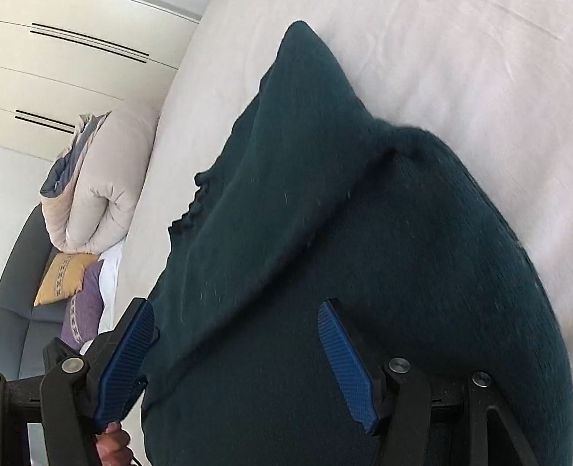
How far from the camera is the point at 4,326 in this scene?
1.173 metres

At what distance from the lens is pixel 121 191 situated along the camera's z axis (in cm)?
111.8

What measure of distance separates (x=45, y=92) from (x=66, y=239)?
4.755 feet

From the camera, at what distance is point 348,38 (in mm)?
187

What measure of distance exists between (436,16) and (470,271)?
13.2cm

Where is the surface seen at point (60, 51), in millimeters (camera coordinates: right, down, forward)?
(-1637, -1394, 1540)

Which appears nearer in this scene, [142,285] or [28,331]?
[142,285]

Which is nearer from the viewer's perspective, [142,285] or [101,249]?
[142,285]

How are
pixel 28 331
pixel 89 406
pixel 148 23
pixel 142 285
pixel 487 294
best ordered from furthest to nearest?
pixel 148 23
pixel 28 331
pixel 142 285
pixel 487 294
pixel 89 406

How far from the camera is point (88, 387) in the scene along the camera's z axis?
2.42 inches

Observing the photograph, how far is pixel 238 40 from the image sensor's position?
508 mm

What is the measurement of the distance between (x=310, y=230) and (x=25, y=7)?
263.0 centimetres

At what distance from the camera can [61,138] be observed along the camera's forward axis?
6.743ft

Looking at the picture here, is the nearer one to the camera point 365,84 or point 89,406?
point 89,406

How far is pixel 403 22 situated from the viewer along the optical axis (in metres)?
0.142

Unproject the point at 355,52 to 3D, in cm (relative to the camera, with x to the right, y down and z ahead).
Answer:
(5.1, -11.9, 17.8)

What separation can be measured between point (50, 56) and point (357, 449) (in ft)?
8.837

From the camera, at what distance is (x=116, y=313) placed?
3.377 ft

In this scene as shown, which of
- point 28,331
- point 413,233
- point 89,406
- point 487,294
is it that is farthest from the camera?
point 28,331

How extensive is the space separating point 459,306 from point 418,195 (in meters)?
0.050

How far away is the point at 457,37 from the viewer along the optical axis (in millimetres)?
113

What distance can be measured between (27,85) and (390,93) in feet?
9.075

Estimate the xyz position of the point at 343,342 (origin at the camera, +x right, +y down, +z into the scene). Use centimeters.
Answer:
(1.9, 3.5, 9.5)
